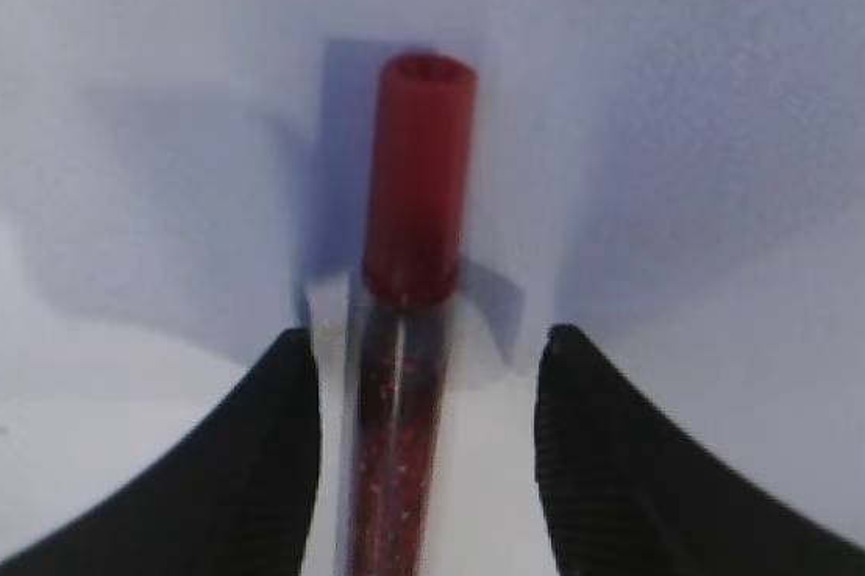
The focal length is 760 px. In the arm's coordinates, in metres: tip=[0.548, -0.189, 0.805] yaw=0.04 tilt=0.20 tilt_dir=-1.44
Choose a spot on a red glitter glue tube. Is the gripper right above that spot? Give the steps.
Red glitter glue tube: pixel (400, 327)
Spot straight below the gripper: (425, 349)
Error right in the picture ≈ -0.004 m
Error up in the picture ≈ 0.010 m
Picture right, in the arm's axes = (cos(yaw), sin(yaw)) = (cos(0.04), sin(0.04)) = (0.999, 0.040)
Picture up, in the arm's axes = (-sin(yaw), cos(yaw)) = (-0.040, 0.999)
Move = error right × picture right + error up × picture up = -0.004 × (0.999, 0.040) + 0.010 × (-0.040, 0.999) = (-0.004, 0.010) m
Target = tip + move = (0.548, -0.189) + (-0.004, 0.010) = (0.544, -0.179) m
Distance to move = √((-0.004)² + 0.010²) = 0.011 m
Lined up (within 0.02 m)? 0.011 < 0.02, so yes
